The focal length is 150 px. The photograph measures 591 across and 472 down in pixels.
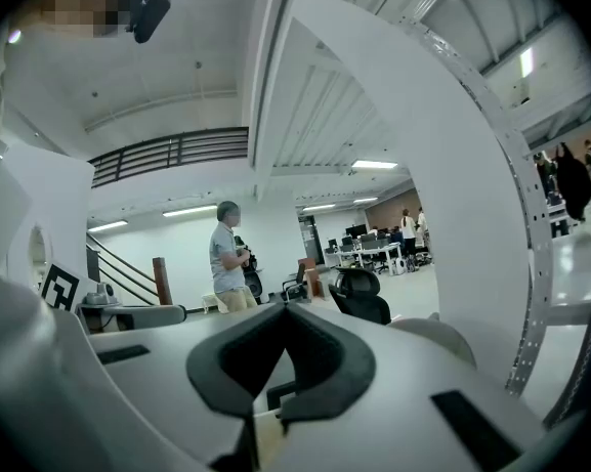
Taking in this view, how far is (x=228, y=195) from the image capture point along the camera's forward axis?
3453 mm

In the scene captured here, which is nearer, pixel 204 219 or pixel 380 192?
pixel 204 219

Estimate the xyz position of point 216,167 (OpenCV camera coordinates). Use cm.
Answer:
(-141.9, -123.4, 244.7)

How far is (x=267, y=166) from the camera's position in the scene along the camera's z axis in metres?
2.295

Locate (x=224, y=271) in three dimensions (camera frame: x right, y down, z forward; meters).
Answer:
(-0.641, 0.332, 1.318)

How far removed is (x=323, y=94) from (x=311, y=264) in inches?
135.33

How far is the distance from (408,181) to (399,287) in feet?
12.164

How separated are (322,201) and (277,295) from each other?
3272 mm

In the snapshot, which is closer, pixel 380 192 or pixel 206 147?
pixel 206 147

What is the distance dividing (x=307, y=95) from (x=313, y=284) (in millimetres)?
3761

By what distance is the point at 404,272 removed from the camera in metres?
3.673

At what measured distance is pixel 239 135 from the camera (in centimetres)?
274.4

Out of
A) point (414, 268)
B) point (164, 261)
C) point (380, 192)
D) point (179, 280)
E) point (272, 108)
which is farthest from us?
point (380, 192)

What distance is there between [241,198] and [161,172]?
1.948 meters

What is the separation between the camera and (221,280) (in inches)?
51.57

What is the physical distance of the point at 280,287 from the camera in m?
3.661

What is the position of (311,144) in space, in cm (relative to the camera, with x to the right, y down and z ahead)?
(28.3, -151.8, 234.0)

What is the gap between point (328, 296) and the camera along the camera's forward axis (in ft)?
11.875

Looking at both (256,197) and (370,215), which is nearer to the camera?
(256,197)

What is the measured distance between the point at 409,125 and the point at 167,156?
11.812 ft

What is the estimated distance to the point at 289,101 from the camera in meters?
1.196

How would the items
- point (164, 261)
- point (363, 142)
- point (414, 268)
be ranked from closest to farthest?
1. point (164, 261)
2. point (363, 142)
3. point (414, 268)

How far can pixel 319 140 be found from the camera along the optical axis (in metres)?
2.268
